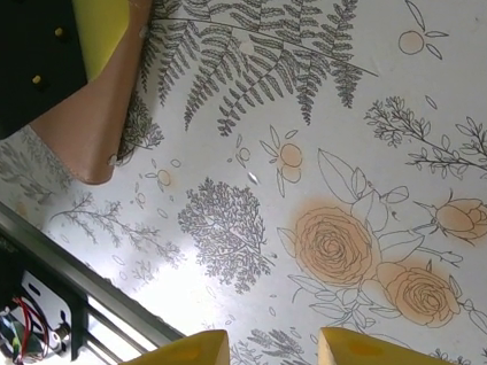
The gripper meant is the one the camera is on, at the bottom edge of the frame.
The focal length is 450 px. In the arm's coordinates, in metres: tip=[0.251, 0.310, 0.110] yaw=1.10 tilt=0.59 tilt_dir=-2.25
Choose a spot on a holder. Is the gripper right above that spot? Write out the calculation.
Holder: pixel (99, 123)
Where the gripper would land: (410, 201)
Gap right in the picture ≈ -0.149 m
Gap up in the picture ≈ 0.020 m
Picture right, in the arm's axes = (cos(yaw), sin(yaw)) = (cos(1.10), sin(1.10)) = (0.454, 0.891)
Picture up, in the arm's axes = (-sin(yaw), cos(yaw)) = (-0.891, 0.454)
Move = gap right · picture right + gap up · picture up = -0.149 · (0.454, 0.891) + 0.020 · (-0.891, 0.454) = (-0.085, -0.124) m
Target = tip + move = (0.251, 0.310) + (-0.085, -0.124) = (0.166, 0.186) m
Distance to move = √((-0.085)² + (-0.124)²) = 0.150 m
Lined up (within 0.02 m)? 0.150 ≥ 0.02, so no
